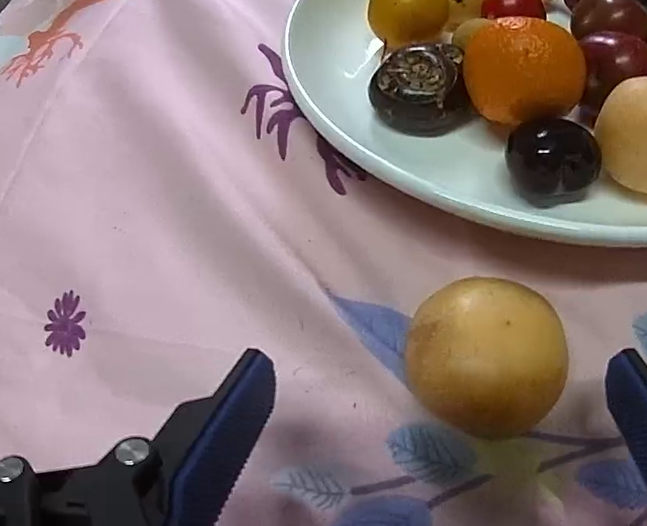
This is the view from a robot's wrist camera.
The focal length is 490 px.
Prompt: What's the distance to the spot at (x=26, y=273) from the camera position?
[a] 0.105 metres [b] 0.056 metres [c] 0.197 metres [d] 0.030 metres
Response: c

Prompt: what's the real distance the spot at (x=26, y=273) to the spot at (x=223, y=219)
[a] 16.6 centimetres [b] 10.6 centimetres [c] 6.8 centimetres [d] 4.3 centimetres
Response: b

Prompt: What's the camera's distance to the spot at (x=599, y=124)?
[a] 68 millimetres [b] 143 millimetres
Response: b

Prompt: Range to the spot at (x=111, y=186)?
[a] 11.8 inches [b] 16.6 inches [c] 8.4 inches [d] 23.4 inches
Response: c

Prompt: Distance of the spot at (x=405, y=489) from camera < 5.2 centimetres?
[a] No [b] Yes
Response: a

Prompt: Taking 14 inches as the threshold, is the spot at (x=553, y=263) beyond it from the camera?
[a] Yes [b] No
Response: b

